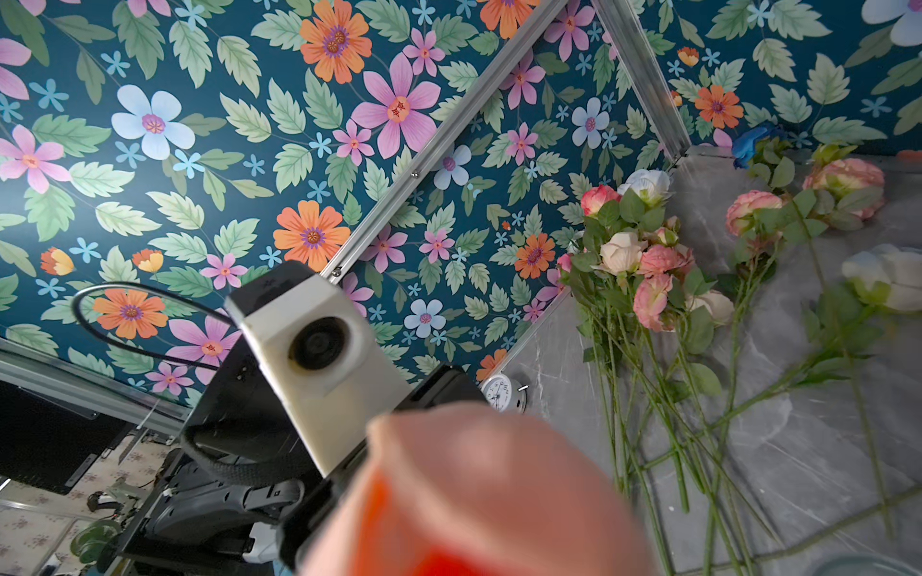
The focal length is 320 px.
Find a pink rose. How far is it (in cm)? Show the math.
Location: (651, 296)
Opposite edges: (649, 329), (654, 275)
Size in pixels = sqrt((654 - 649)^2 + (329 - 275)^2) = 54 px
True size ≈ 7.2 cm
Depth = focal length * true size / size in pixels = 320 * 7.2 / 54 = 42.7 cm
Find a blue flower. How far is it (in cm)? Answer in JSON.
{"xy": [94, 255], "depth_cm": 47.4}
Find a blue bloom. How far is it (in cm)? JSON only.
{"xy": [129, 157], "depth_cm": 44.9}
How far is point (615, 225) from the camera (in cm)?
57.3
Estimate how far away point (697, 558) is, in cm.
6.7
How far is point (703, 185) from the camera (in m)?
0.599
